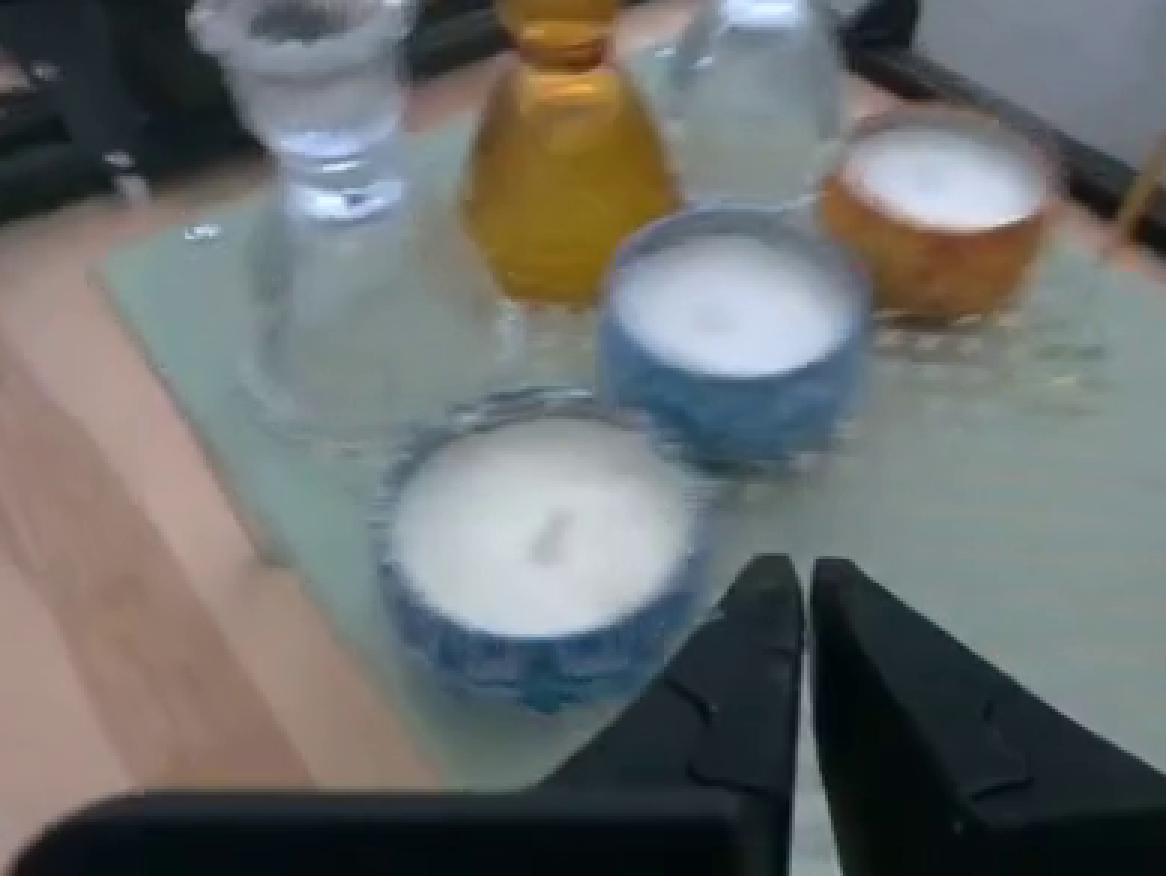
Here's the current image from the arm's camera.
Q: In a list sorted by increasing x-coordinate, would an object exactly at the image centre come before or after the round white tealight candle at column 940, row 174?
A: before
Q: Turning the picture 90 degrees anticlockwise into portrait, which half would hold the round white tealight candle, the bottom or top?
A: top
